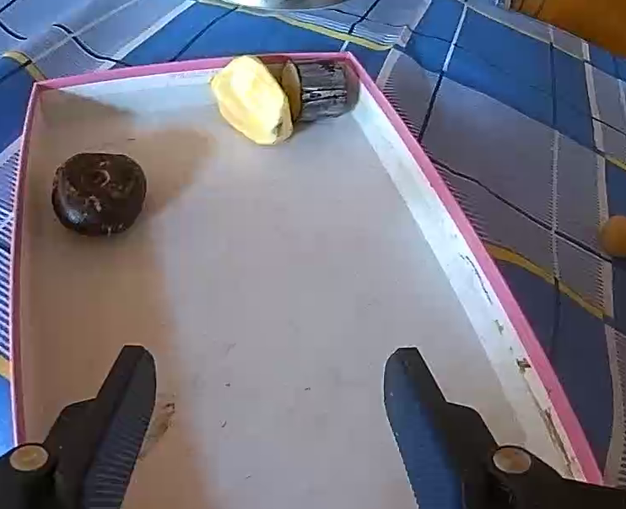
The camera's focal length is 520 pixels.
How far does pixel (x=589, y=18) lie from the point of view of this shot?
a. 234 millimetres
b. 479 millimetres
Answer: b. 479 millimetres
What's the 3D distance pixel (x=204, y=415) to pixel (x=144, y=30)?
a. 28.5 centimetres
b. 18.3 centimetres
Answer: a. 28.5 centimetres
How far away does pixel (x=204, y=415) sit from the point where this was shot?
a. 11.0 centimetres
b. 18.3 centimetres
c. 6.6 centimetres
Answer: b. 18.3 centimetres
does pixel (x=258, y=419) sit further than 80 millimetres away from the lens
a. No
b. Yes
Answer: b. Yes
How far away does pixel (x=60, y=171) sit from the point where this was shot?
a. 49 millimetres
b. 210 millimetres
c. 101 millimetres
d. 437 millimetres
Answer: b. 210 millimetres
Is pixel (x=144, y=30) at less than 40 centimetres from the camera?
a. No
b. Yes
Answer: b. Yes
